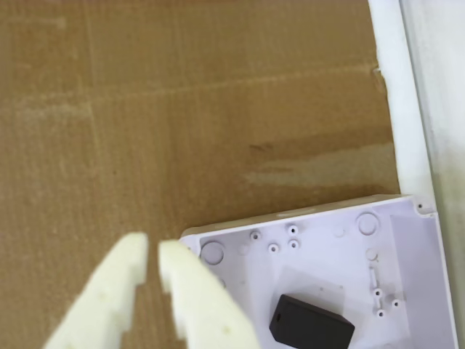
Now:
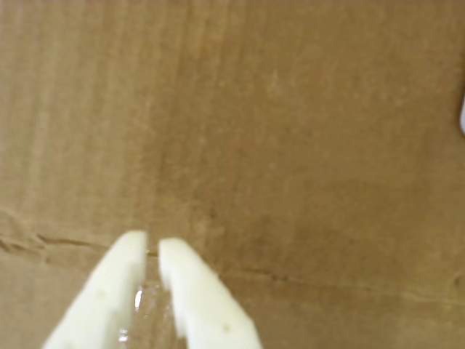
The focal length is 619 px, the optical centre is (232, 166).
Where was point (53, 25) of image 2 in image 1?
out of view
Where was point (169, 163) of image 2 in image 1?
out of view
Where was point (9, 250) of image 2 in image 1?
out of view
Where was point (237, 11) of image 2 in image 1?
out of view
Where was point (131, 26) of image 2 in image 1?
out of view
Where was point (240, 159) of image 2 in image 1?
out of view
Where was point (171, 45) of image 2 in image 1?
out of view
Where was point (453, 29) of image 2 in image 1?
out of view
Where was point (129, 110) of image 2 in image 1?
out of view
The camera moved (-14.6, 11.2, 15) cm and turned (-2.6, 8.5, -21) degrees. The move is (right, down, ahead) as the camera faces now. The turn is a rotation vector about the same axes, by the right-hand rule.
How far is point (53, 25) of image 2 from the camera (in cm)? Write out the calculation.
Same point in image 1: out of view, so can't triangulate
Depth ≈ 13.1 cm
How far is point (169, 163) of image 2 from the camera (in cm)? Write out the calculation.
Same point in image 1: out of view, so can't triangulate
Depth ≈ 13.5 cm
